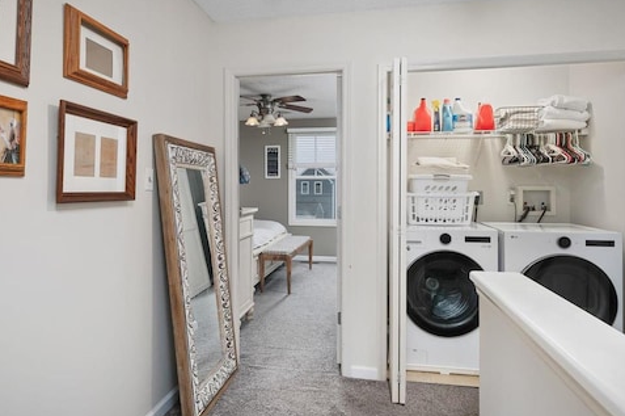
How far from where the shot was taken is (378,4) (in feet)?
8.29

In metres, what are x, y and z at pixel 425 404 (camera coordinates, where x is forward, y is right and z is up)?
(2.35, 0.67, -1.18)

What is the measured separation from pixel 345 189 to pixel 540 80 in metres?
1.97

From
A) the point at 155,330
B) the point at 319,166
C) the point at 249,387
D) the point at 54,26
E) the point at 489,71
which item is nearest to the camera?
the point at 54,26

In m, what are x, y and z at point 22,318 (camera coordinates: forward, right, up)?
(1.24, -0.98, -0.37)

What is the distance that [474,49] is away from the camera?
253cm

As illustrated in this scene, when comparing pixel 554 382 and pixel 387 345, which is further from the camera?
pixel 387 345

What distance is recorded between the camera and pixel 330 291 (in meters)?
4.86

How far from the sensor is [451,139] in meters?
3.30

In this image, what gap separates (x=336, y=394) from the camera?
243cm

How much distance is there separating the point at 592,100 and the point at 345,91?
6.11 ft

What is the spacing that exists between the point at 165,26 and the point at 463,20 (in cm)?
187

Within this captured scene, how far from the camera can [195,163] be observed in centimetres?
233

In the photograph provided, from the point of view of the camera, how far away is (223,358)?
2.46 m

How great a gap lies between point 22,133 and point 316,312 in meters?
3.26

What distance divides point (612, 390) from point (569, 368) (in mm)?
112

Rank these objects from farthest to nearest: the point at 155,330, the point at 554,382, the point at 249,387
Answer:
1. the point at 249,387
2. the point at 155,330
3. the point at 554,382

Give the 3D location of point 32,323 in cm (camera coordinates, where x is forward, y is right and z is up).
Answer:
(128, -97, -40)

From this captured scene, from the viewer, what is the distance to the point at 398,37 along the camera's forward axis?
102 inches

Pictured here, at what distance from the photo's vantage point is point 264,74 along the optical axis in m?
2.69

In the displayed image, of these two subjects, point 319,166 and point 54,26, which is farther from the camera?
point 319,166

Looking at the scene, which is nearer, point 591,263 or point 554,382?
point 554,382

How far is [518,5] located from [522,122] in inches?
30.4
